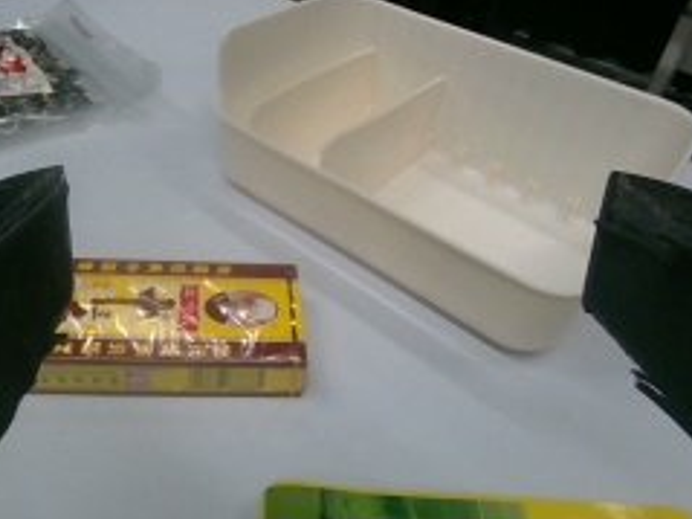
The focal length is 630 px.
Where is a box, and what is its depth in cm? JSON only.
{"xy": [178, 326], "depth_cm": 27.0}
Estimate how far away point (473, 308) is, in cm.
29.5
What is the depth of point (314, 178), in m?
0.329
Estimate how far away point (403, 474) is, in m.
0.248
